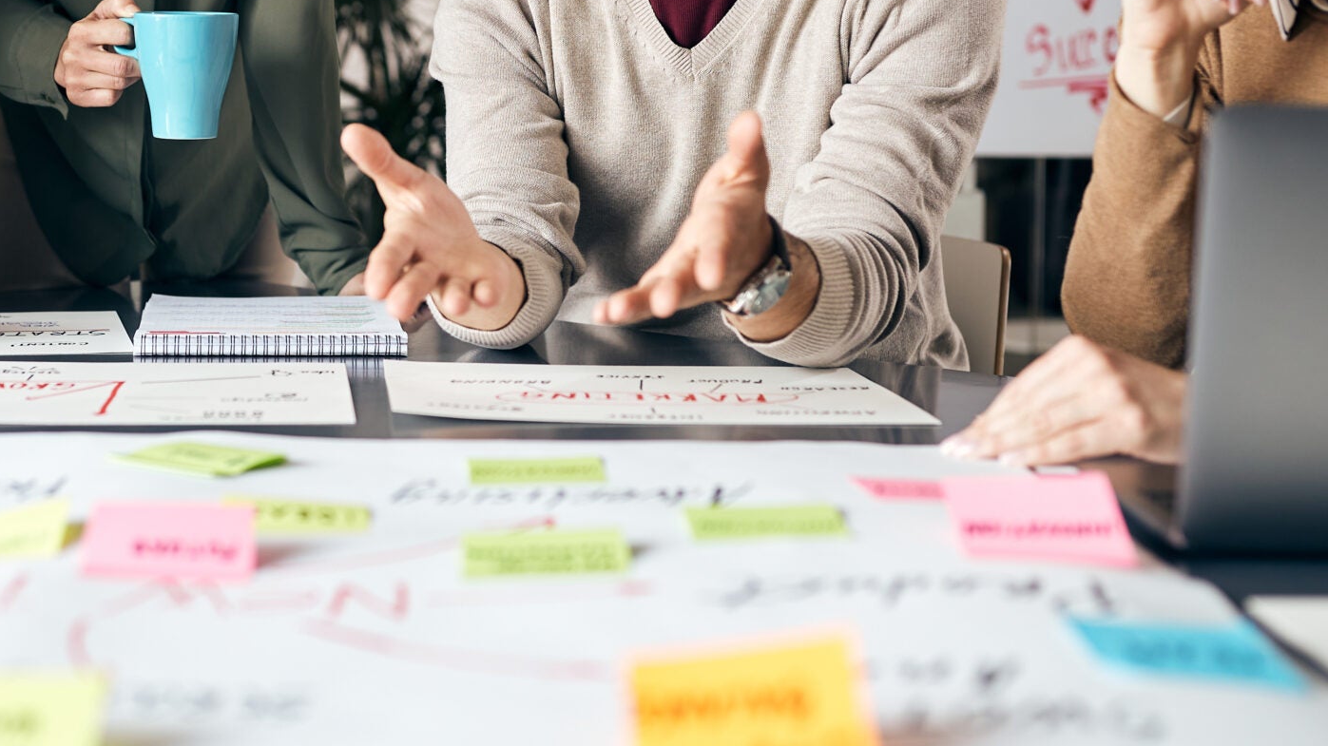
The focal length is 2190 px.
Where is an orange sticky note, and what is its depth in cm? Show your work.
Location: (759, 726)
Edge pixels: (635, 712), (878, 738)
Span in the image = √((878 − 635)² + (738 − 712)²) = 244 px
Actual span ≈ 7.5 cm
Depth = focal length × actual span ÷ span in the image = 2190 × 7.5 ÷ 244 = 67.3 cm
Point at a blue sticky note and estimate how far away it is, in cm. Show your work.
Location: (1190, 651)
Edge pixels: (1068, 624), (1301, 675)
Span in the image = √((1301 − 1068)² + (675 − 624)²) = 239 px
Actual span ≈ 8.1 cm
Depth = focal length × actual span ÷ span in the image = 2190 × 8.1 ÷ 239 = 74.2 cm
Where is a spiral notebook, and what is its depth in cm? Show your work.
Location: (267, 328)
Edge pixels: (139, 325), (406, 333)
Span in the image = √((406 − 139)² + (333 − 325)²) = 267 px
Actual span ≈ 15.6 cm
Depth = focal length × actual span ÷ span in the image = 2190 × 15.6 ÷ 267 = 128.0 cm
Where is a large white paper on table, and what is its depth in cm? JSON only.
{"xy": [92, 393], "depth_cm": 112.9}
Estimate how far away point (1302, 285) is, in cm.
83.0
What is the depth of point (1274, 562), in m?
0.853
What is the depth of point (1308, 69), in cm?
126.6
